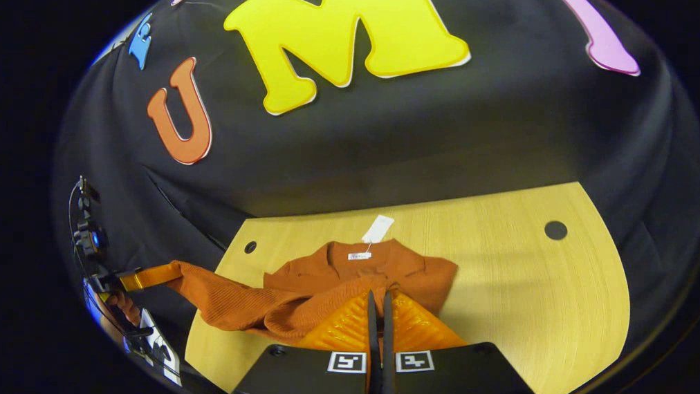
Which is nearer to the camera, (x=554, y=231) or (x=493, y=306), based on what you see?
(x=493, y=306)

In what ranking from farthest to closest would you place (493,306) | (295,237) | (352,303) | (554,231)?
(295,237) → (554,231) → (493,306) → (352,303)

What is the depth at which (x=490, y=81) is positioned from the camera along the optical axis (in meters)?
0.233

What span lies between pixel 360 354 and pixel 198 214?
0.907 metres

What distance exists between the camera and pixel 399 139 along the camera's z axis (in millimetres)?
363

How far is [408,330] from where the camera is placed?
86 millimetres

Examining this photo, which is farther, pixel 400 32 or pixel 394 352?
pixel 400 32

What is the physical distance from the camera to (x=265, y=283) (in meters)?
0.516

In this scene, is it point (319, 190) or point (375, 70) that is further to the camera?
point (319, 190)

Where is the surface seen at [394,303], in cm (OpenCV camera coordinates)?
(2.4, 7.1, 11.3)

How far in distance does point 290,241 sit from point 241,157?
0.988ft

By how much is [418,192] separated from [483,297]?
11.47 inches

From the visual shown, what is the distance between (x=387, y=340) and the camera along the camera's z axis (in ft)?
0.257

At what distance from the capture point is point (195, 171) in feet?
1.825

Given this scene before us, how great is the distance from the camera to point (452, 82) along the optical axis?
25.7 centimetres

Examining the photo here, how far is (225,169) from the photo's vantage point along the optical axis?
528 millimetres

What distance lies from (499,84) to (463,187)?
270 millimetres

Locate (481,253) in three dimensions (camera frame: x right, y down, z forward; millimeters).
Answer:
(251, 125, 360)

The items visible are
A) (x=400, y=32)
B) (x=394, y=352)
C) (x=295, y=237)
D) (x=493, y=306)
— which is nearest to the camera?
(x=394, y=352)

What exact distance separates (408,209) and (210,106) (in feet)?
1.819

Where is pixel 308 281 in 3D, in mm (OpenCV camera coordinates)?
(-101, 221, 476)

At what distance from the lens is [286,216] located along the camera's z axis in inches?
27.93

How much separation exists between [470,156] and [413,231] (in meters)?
0.226
